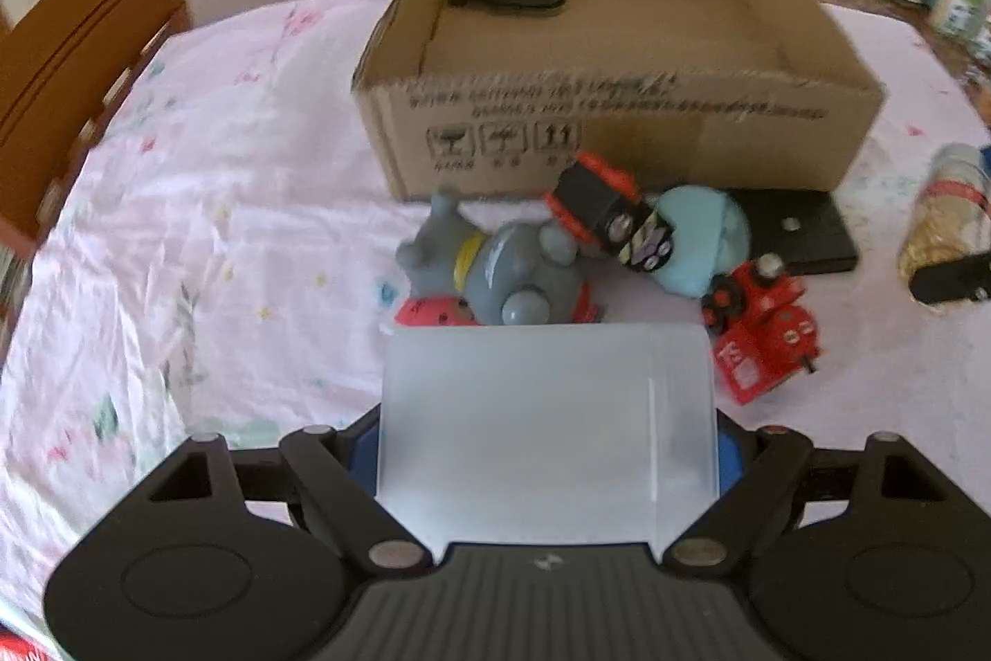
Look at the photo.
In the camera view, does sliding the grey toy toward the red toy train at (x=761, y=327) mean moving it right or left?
right
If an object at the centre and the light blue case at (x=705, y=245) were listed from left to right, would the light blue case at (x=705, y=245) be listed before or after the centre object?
after
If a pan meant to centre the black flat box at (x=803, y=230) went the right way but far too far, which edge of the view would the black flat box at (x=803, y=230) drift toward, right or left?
left
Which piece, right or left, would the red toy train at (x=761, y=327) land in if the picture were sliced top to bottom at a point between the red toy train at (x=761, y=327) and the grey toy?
right
